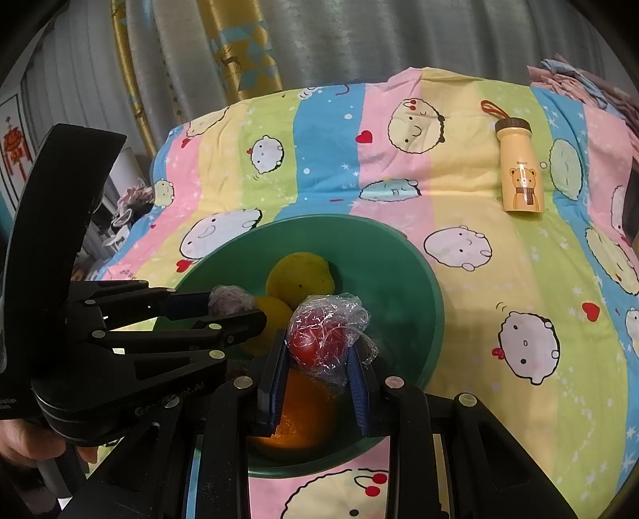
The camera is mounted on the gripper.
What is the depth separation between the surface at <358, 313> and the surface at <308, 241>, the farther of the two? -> Measured from the camera, the surface at <308, 241> sits behind the surface at <358, 313> by 0.119 metres.
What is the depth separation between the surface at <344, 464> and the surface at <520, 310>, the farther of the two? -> Measured from the camera, the surface at <520, 310> sits behind the surface at <344, 464> by 0.042 metres.
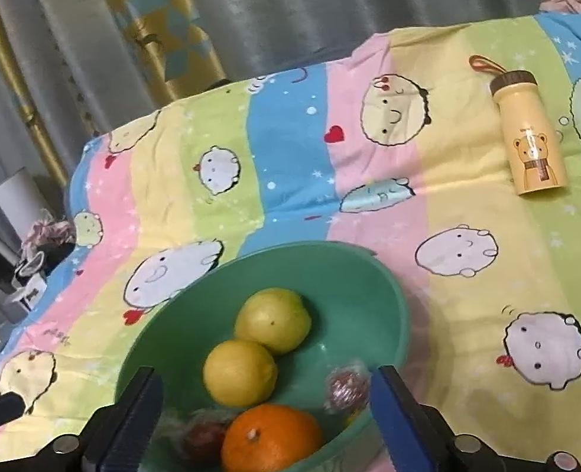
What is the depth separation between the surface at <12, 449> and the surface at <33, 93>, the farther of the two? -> Measured from the camera, the surface at <33, 93> sits behind the surface at <12, 449> by 0.598 metres.
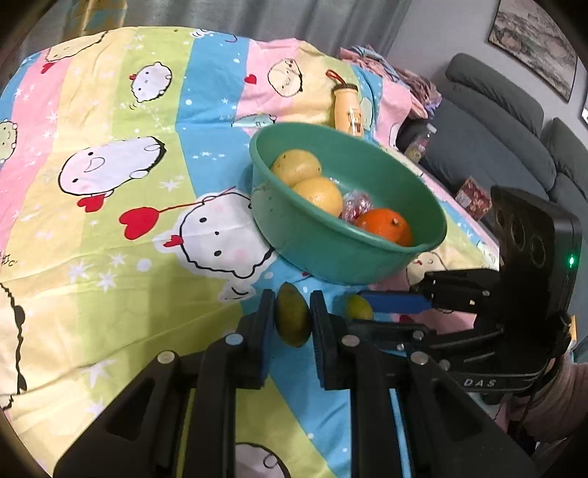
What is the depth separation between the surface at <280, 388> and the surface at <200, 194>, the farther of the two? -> Measured from the camera, the surface at <200, 194> sits behind the surface at <280, 388> by 0.099 metres.
